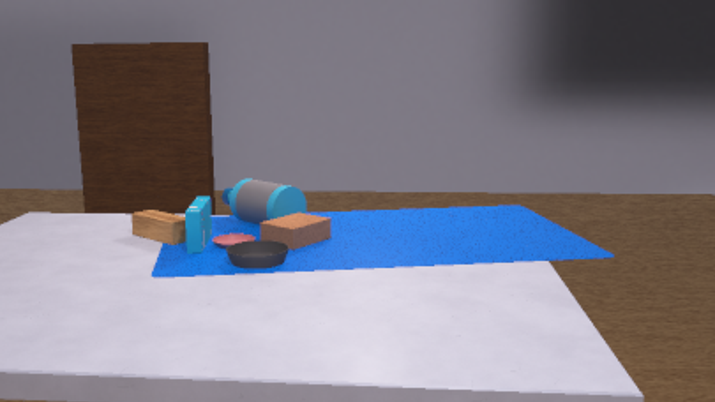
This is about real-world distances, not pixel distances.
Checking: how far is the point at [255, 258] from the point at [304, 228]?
5 in
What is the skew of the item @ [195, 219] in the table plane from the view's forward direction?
3°
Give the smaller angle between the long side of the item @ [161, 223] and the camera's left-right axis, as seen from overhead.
38°
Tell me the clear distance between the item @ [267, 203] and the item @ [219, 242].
2 in
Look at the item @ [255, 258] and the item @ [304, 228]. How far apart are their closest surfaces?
1 in
